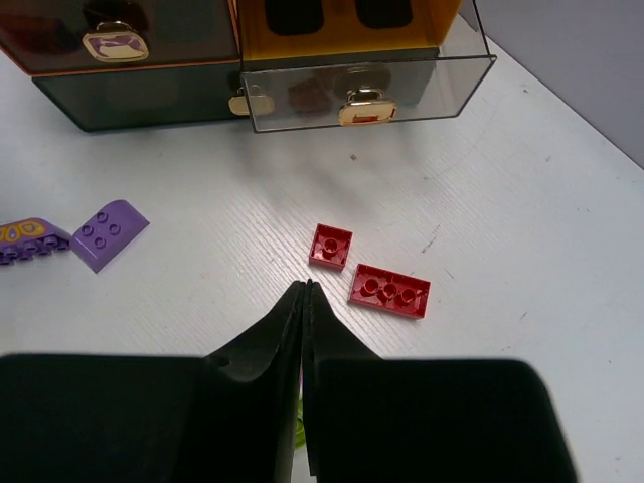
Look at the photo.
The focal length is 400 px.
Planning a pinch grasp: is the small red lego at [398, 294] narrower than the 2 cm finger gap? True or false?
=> False
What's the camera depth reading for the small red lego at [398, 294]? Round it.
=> 34 cm
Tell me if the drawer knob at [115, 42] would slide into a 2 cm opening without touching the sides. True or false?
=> False
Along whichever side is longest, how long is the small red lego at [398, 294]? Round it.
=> 6 cm
